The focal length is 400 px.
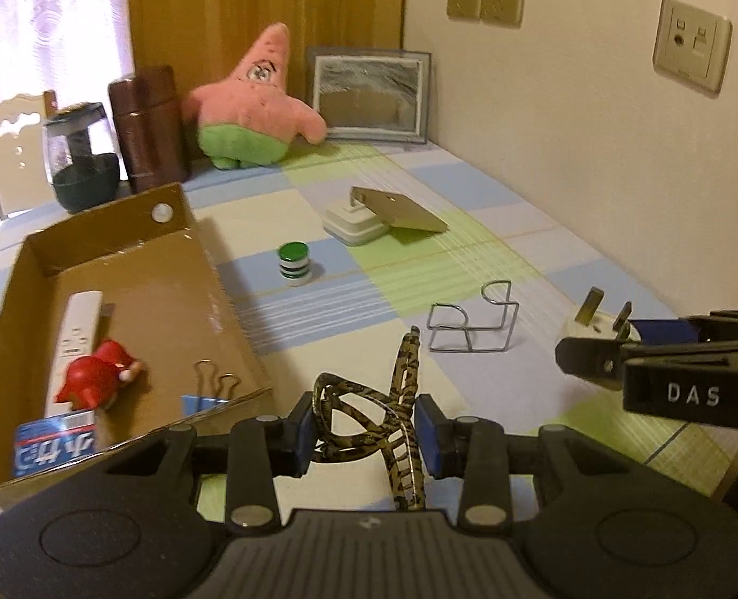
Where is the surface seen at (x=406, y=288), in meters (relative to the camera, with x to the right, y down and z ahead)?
(0.036, -0.011, 0.384)

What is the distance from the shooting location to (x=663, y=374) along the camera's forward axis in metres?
0.107

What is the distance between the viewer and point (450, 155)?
0.657 m

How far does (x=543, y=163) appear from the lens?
0.498m

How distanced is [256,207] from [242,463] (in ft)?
1.532

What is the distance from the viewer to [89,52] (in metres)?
0.934

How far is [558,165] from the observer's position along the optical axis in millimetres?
474

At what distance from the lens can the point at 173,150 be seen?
0.534 metres

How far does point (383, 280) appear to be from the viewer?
0.393 metres

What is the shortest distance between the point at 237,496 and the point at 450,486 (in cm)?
20.5

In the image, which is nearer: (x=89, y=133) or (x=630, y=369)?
(x=630, y=369)

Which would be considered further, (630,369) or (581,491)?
(630,369)

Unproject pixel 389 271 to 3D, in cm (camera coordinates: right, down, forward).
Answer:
(2.0, -2.9, 40.3)

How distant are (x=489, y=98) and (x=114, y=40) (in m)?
1.302

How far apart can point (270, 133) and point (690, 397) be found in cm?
59.5

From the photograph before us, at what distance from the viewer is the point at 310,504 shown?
0.224 metres

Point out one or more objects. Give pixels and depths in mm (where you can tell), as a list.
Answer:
- blue-and-white printed packet (54, 446): 193 mm
- bent silver wire holder (471, 320)
- white remote-like bar (77, 326): 300 mm
- white square charger block (351, 225): 424 mm
- open brown cardboard box (209, 264)
- pink star-shaped plush toy (250, 109): 521 mm

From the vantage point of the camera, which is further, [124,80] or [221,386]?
[124,80]
